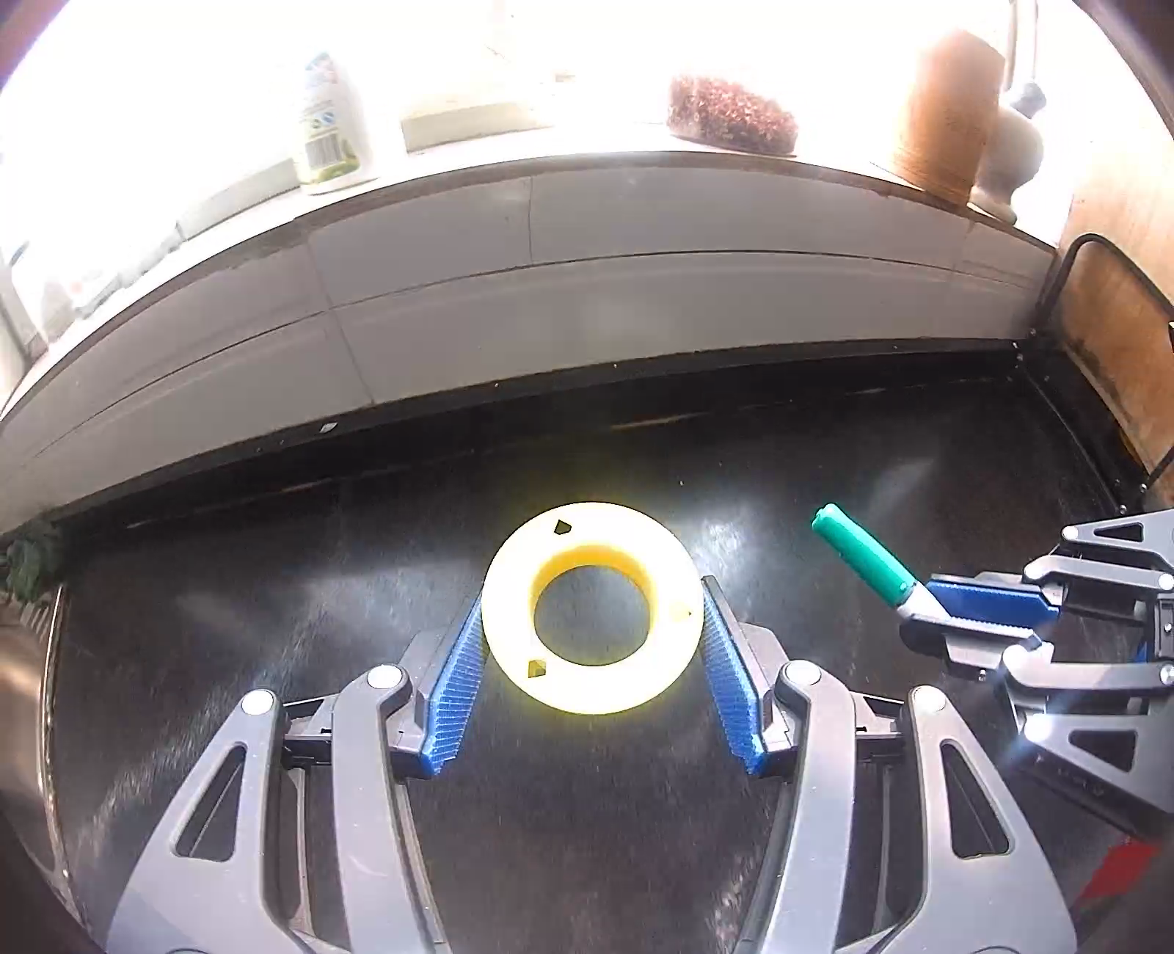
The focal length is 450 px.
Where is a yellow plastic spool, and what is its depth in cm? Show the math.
Location: (507, 624)
Endpoints: (481, 608), (701, 608)
Span in pixels = 701 - 481 = 220 px
Actual span ≈ 5.6 cm
Depth = focal length * actual span / span in pixels = 450 * 5.6 / 220 = 11.5 cm
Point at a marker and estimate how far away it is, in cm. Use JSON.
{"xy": [863, 555], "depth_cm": 13.8}
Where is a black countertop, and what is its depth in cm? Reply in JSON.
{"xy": [514, 845], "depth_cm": 15.2}
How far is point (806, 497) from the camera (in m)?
0.265
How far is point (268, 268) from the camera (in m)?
0.172
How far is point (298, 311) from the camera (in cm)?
19.8
